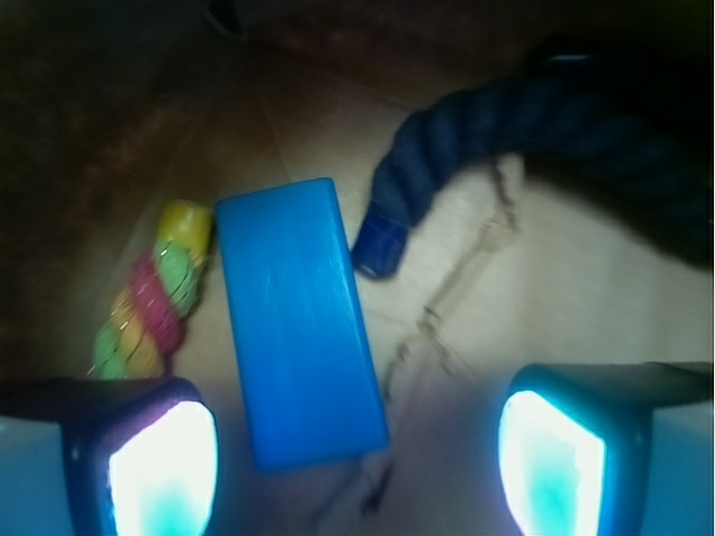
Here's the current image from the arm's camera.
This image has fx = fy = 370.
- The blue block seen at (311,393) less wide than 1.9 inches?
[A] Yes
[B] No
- A
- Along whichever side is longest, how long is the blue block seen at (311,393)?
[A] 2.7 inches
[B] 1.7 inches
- A
